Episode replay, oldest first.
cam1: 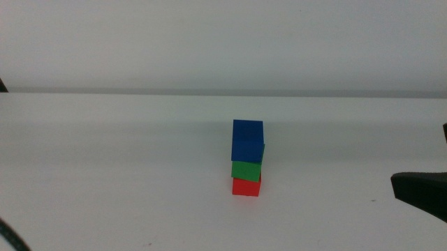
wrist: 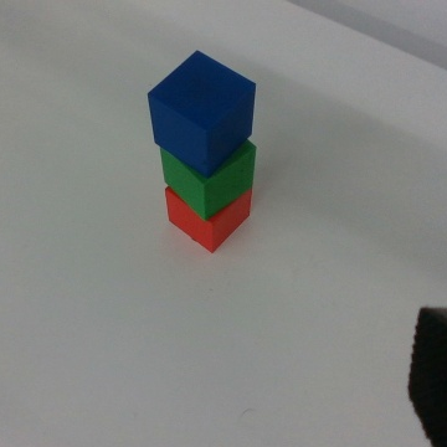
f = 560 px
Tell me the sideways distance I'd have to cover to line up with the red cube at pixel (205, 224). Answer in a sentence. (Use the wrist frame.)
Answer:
Measured left/right from the fingertips, the red cube at pixel (205, 224) sits 0.7 inches to the right.
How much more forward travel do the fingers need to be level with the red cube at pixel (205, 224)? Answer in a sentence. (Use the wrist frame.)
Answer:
The approach-axis offset between the TCP and the red cube at pixel (205, 224) is 12.3 inches.
